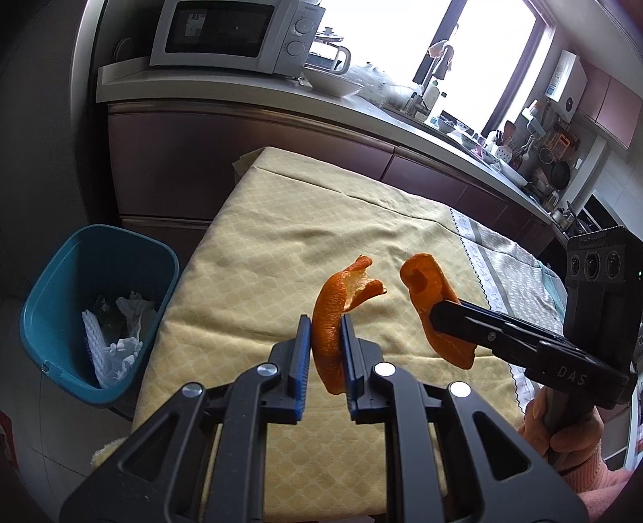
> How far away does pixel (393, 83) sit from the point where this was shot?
About 83.7 cm
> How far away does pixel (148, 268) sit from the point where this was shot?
About 25.4 cm
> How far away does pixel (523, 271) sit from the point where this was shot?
About 42.8 cm
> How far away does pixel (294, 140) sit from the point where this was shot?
About 50.1 cm
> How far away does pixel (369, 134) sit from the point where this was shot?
About 53.3 cm
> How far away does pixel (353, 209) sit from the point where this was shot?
About 32.2 cm
